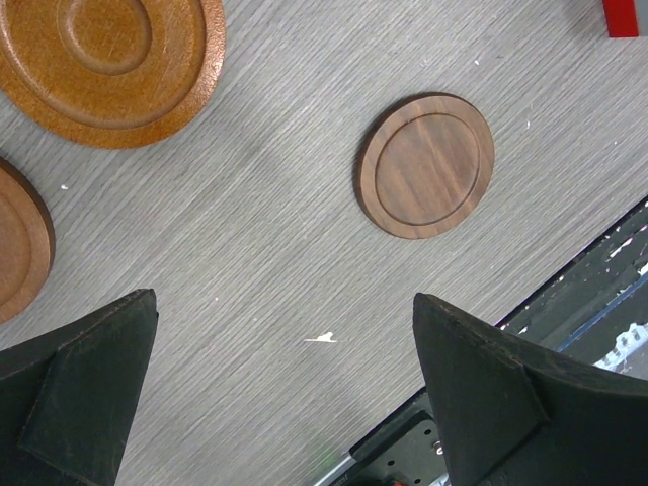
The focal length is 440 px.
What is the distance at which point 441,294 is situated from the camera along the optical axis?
0.322 m

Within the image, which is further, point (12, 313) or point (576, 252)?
point (576, 252)

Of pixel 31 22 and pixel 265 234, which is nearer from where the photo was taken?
pixel 31 22

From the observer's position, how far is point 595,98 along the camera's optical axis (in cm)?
29.2

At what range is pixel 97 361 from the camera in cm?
10.0

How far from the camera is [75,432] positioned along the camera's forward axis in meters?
0.090

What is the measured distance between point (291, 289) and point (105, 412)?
18.3cm

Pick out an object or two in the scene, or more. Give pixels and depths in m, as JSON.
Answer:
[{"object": "table", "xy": [267, 201], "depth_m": 0.257}, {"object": "dark coaster", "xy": [425, 166], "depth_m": 0.270}]

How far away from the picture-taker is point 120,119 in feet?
0.680

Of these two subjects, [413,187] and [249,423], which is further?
[249,423]

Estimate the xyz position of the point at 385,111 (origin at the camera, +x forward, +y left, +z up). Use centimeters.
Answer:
(25.6, -3.5, 7.6)

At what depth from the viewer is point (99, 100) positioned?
0.663 ft

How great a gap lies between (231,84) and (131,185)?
0.252 ft

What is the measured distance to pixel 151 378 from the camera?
0.282 meters

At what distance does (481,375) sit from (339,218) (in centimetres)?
18.4

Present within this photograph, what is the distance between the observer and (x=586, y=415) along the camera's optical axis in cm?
6.5

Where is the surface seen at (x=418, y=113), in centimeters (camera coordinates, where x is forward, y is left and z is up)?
(25.5, -5.3, 7.4)

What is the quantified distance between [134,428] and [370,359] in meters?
0.175
